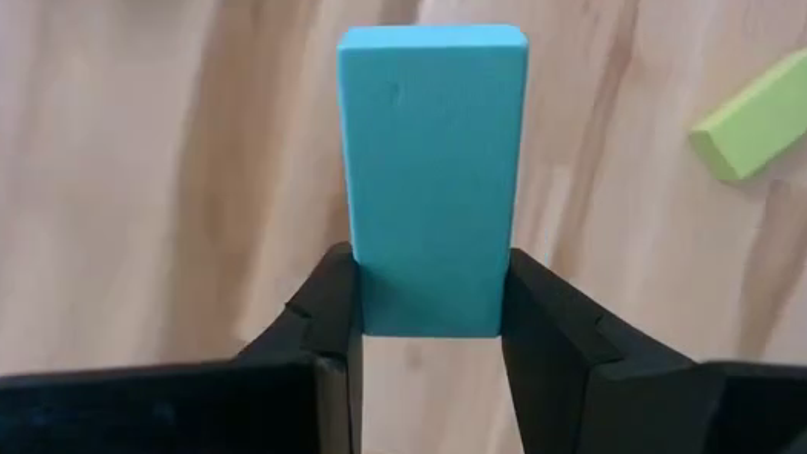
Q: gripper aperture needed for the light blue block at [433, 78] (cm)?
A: Maybe 2.9 cm.
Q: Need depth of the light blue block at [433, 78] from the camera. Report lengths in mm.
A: Its depth is about 79 mm.
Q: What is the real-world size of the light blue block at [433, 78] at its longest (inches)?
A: It's about 2.3 in long.
